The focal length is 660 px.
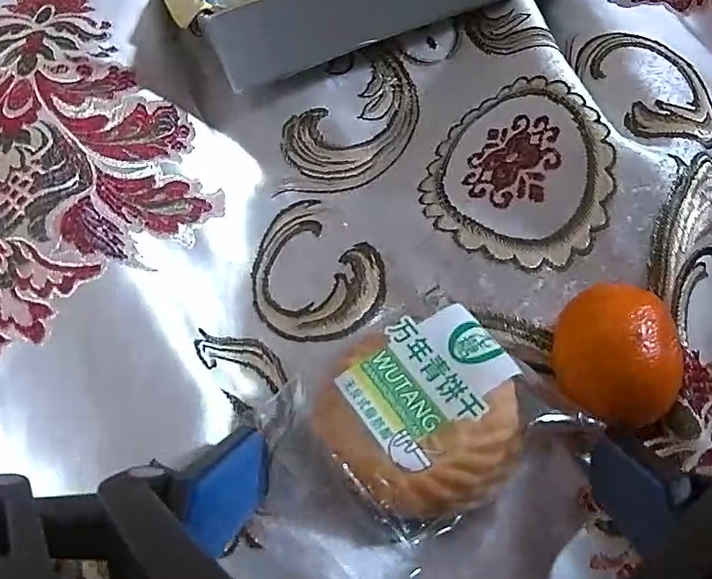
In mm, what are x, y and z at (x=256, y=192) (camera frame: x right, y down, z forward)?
(-39, -38, 251)

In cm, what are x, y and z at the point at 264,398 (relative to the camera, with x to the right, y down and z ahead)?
(-2.6, 3.0, 18.0)

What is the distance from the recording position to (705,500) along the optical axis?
0.082 m

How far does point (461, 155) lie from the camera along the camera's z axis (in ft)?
0.727

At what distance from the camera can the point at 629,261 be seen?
0.172 meters

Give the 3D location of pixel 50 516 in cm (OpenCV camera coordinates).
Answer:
(-4.6, 3.3, 8.5)

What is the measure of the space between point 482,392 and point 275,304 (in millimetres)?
87

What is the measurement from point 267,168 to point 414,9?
8.9 centimetres

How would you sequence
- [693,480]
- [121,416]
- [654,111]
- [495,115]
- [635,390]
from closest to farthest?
[693,480] → [635,390] → [121,416] → [654,111] → [495,115]

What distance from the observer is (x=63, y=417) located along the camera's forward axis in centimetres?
16.3

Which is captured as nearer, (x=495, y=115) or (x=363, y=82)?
(x=495, y=115)

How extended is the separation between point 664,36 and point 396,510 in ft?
0.659

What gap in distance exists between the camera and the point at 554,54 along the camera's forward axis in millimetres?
221

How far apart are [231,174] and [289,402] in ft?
0.359

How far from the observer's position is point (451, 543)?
139 millimetres

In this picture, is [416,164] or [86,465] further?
[416,164]

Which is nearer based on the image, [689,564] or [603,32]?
[689,564]

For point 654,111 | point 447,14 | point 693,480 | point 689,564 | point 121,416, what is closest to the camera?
point 689,564

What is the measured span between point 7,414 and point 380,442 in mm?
103

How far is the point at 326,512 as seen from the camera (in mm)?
145

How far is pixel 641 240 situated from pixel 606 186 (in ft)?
0.062

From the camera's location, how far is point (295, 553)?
0.139 meters

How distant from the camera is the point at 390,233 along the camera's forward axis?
209mm
